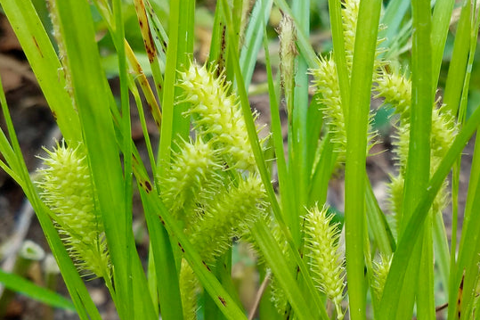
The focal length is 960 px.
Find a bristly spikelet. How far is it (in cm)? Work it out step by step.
Position in the image: (75, 206)
Endpoints: (55, 147), (100, 275)
Apparent size = sqrt((100 - 55)^2 + (275 - 147)^2) = 136 px
Physical size ≈ 2.4 cm
Depth = focal length * physical size / apparent size = 960 * 2.4 / 136 = 16.9 cm
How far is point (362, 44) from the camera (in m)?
0.167
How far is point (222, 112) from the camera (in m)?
0.160
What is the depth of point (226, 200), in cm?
17.0
